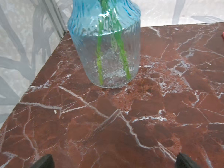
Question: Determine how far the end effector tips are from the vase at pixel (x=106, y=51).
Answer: 6 inches

